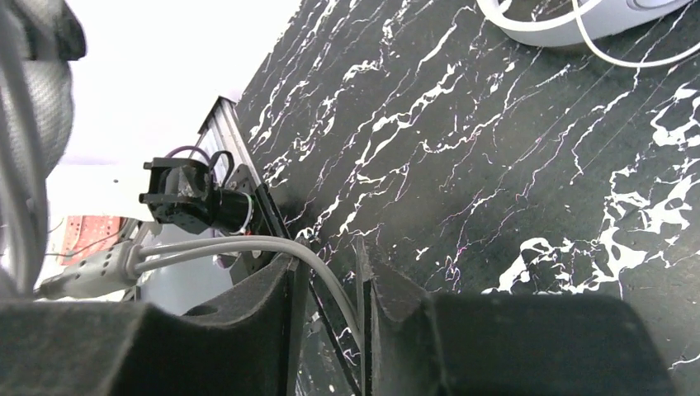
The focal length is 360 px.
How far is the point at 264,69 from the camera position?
650 mm

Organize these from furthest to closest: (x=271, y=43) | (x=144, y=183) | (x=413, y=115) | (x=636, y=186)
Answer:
1. (x=271, y=43)
2. (x=144, y=183)
3. (x=413, y=115)
4. (x=636, y=186)

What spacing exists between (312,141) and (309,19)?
0.238 m

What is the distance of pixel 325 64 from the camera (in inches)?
20.38

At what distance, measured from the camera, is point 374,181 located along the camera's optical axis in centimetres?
39.5

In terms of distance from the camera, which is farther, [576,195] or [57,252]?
[57,252]

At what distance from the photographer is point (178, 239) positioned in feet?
2.332

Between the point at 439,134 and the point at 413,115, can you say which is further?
the point at 413,115

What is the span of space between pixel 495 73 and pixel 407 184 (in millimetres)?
131

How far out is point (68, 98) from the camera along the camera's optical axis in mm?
149

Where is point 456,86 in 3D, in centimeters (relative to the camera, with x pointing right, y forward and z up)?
(10.5, 35.2, 11.4)

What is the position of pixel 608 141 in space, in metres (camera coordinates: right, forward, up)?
(0.183, 0.251, 0.043)

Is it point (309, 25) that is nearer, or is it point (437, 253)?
point (437, 253)

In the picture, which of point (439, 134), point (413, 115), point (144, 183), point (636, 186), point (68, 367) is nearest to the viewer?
point (68, 367)

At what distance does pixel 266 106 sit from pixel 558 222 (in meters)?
0.488

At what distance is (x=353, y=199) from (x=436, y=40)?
194 mm

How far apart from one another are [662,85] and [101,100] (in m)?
0.788

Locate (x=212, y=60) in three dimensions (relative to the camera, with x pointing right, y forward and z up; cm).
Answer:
(-26.6, 68.4, 27.1)

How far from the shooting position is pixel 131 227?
89.9cm

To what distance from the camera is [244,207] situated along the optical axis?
0.519 metres

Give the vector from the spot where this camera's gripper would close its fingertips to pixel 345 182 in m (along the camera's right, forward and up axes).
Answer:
(0.002, 0.276, 0.040)

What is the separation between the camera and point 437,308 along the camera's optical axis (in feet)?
0.136

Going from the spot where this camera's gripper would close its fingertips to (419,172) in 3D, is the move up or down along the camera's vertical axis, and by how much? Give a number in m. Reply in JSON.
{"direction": "up", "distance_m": 0.046}

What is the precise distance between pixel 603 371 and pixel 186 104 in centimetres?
80.3

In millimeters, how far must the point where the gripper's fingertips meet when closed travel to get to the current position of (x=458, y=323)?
112

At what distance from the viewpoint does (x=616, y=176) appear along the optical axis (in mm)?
243

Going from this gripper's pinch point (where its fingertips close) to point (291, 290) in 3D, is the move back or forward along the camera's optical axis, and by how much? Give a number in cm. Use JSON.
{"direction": "back", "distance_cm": 2.9}
